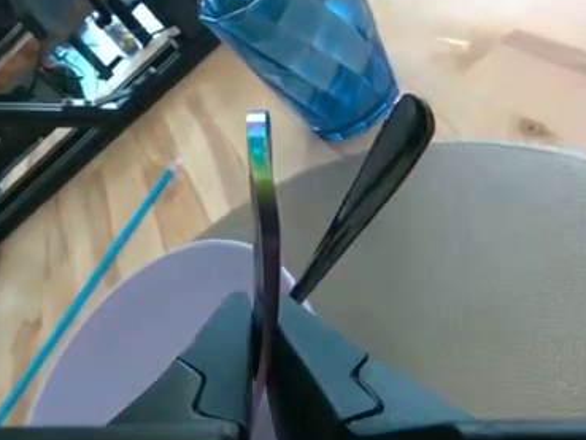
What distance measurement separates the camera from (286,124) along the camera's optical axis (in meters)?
0.393

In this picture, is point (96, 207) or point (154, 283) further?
point (96, 207)

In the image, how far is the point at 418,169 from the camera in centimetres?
29.6

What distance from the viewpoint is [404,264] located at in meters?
0.264

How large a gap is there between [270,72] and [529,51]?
14.2 centimetres

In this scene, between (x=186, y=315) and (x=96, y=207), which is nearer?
(x=186, y=315)

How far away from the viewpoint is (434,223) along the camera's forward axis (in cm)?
27.0

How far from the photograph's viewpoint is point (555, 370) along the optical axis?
0.669ft

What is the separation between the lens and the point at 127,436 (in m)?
0.034

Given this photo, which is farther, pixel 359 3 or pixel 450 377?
pixel 359 3

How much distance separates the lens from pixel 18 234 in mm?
562

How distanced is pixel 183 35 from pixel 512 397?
484 mm

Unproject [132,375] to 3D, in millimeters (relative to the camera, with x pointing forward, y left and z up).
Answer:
(249, 80, -78)

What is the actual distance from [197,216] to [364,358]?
319 mm

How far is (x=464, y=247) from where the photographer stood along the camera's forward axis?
0.829 ft

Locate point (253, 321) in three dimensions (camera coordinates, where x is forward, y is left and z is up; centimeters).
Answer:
(9.1, 0.7, -1.8)

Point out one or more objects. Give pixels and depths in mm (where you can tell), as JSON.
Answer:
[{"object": "black utensil", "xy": [364, 188]}, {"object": "blue faceted cup", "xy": [300, 29], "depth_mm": 282}]

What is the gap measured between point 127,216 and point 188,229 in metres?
0.092
